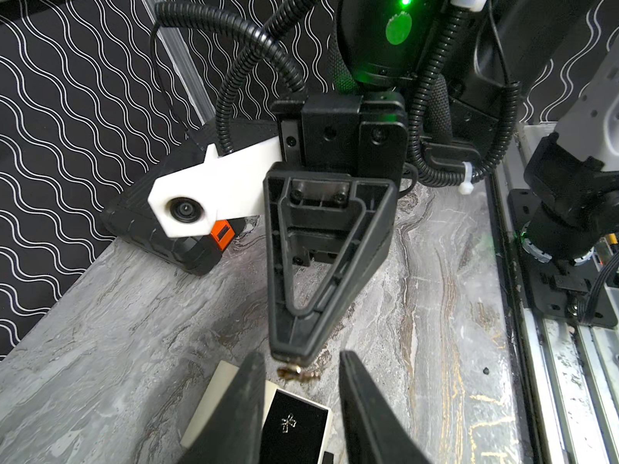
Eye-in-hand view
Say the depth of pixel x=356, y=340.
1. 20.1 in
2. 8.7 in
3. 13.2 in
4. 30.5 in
3. 13.2 in
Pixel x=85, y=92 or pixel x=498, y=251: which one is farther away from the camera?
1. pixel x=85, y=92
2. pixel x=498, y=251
1. pixel x=85, y=92
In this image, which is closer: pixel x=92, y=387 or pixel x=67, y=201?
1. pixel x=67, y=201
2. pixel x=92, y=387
2. pixel x=92, y=387
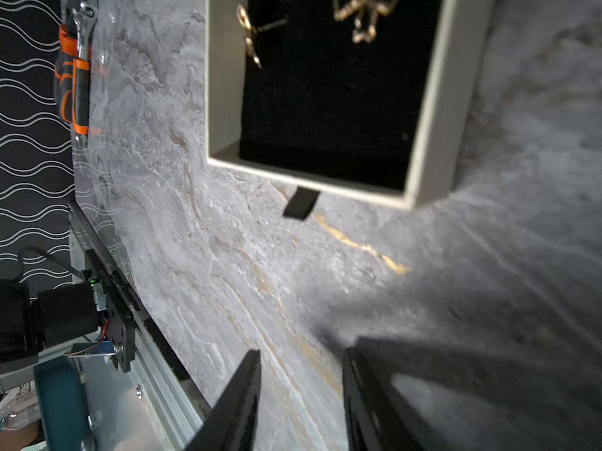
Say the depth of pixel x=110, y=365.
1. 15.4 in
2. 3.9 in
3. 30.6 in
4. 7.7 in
1. 15.4 in
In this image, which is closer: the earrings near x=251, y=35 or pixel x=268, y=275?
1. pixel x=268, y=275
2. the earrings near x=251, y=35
2. the earrings near x=251, y=35
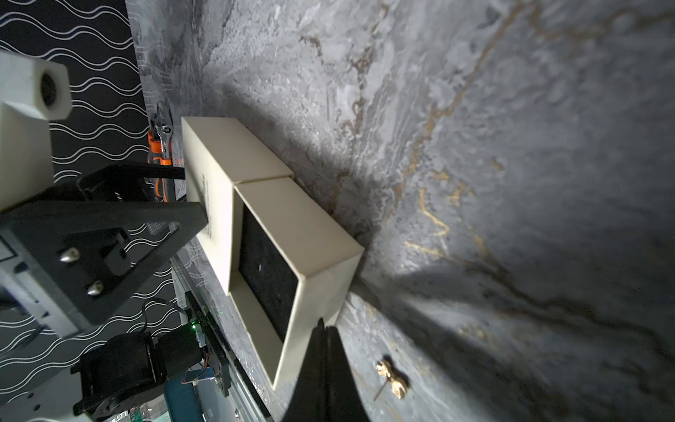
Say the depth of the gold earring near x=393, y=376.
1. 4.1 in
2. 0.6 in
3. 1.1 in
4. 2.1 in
1. 4.1 in
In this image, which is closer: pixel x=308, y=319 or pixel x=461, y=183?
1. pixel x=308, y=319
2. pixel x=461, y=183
2. pixel x=461, y=183
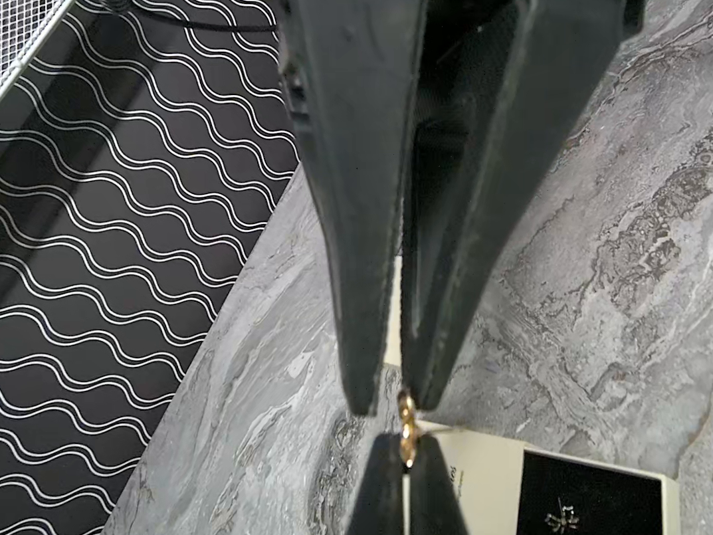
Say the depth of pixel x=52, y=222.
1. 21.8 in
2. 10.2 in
1. 21.8 in
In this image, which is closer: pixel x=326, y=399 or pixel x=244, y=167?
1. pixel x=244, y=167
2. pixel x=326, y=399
2. pixel x=326, y=399
